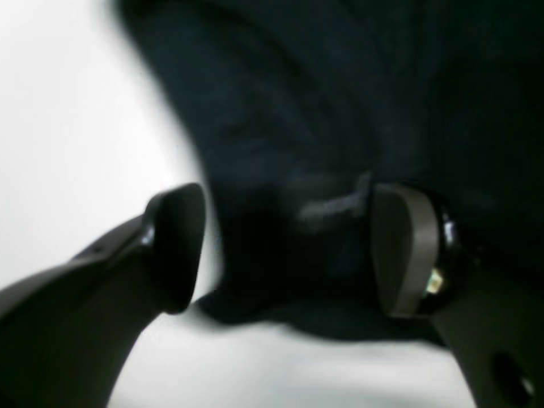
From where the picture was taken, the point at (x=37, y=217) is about 23.7 centimetres away.
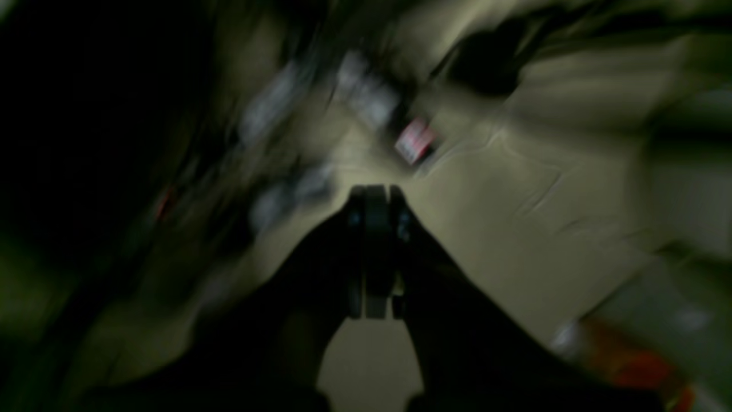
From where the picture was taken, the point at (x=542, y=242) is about 27.4 centimetres away.
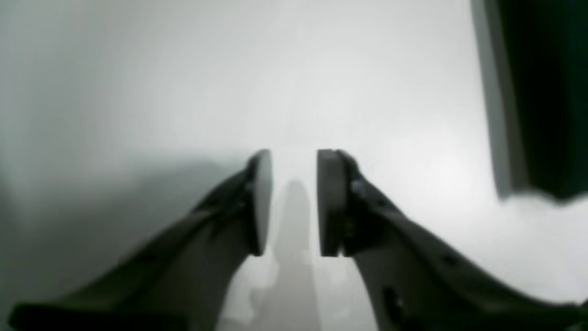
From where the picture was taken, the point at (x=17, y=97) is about 14.8 centimetres away.
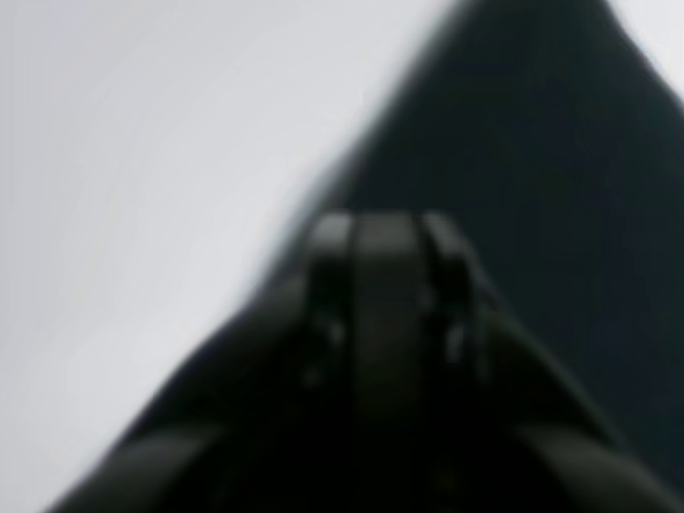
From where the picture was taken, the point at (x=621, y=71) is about 30.4 centimetres away.
